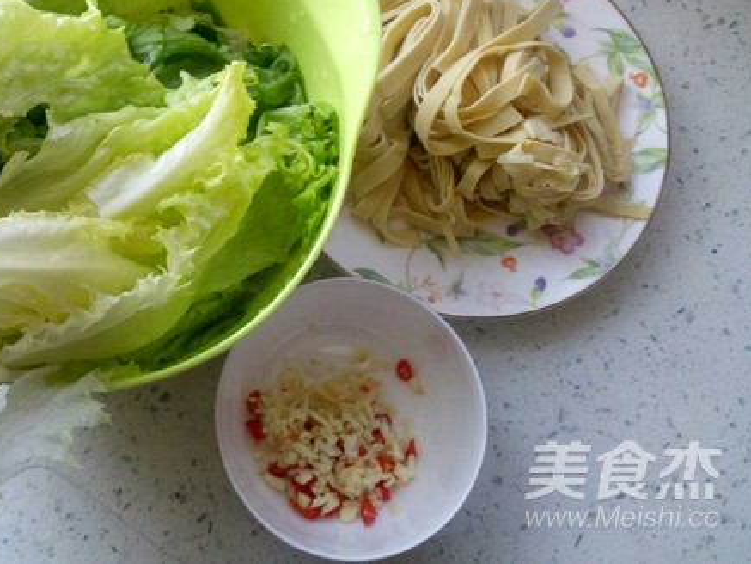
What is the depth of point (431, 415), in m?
0.383
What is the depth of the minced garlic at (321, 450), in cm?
37.9
